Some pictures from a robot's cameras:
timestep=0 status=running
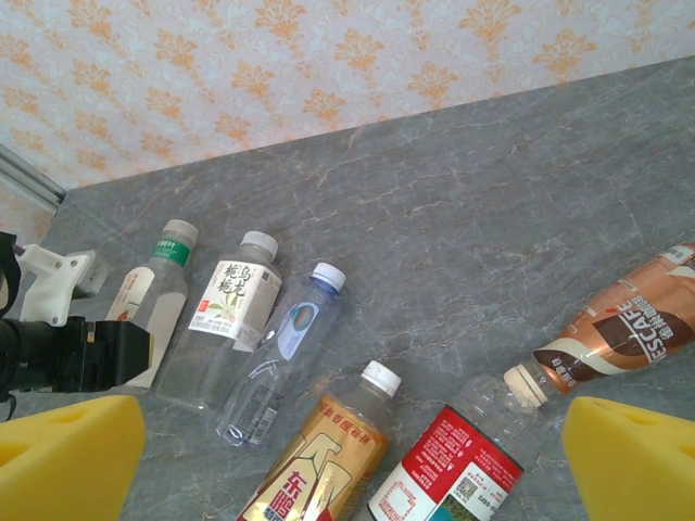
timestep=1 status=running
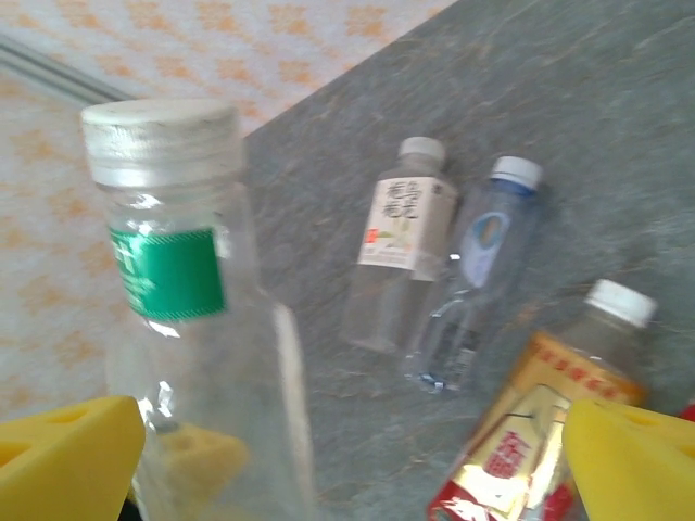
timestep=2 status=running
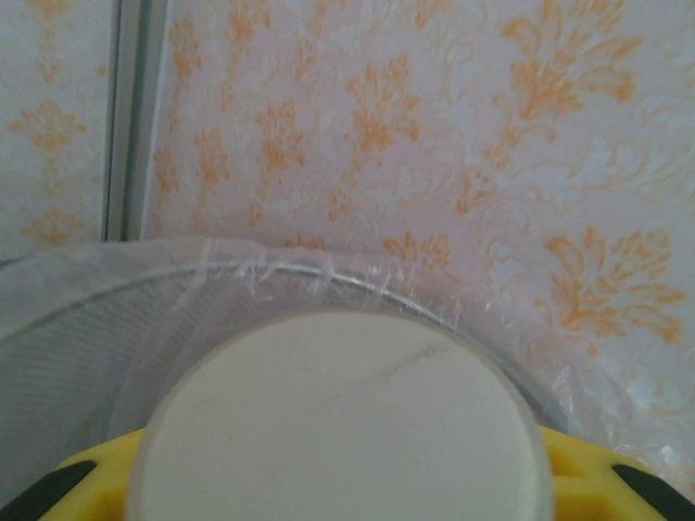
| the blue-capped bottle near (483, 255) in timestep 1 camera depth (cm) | 29.9 |
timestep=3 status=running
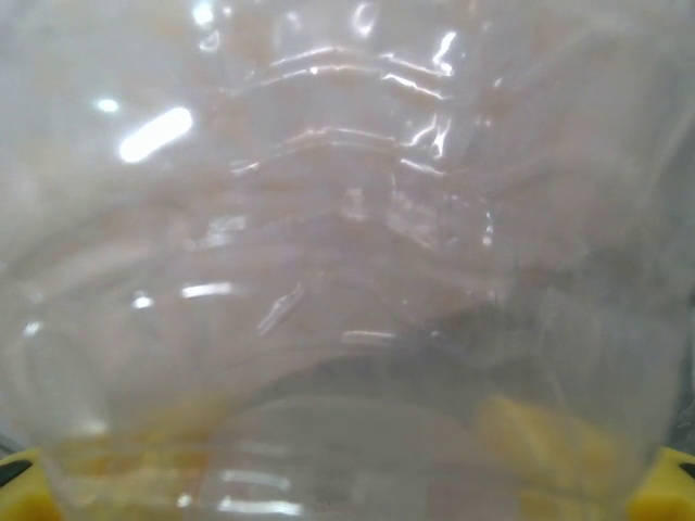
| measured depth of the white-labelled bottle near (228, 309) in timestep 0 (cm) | 41.9 |
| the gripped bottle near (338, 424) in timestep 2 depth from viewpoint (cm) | 6.0 |
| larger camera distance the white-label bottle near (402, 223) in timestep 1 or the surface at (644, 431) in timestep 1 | white-label bottle near (402, 223) in timestep 1 |
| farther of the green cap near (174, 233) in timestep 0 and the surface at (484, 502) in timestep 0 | green cap near (174, 233) in timestep 0 |
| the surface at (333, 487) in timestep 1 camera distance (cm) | 40.1 |
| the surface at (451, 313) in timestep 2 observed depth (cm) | 20.1 |
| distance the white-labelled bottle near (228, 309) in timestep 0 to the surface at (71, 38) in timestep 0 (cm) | 39.5 |
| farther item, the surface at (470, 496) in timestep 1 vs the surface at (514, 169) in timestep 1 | surface at (514, 169) in timestep 1 |
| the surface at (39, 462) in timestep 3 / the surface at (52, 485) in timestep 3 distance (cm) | 0.7 |
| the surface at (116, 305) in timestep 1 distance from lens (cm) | 68.2 |
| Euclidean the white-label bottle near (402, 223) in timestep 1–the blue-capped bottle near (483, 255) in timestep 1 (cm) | 8.1 |
